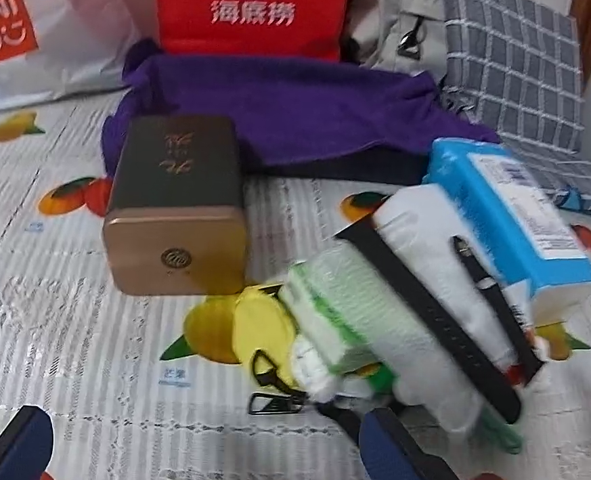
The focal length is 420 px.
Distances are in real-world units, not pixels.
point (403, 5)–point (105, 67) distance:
381 millimeters
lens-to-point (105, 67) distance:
416 millimeters
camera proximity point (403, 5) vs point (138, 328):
point (138, 328)
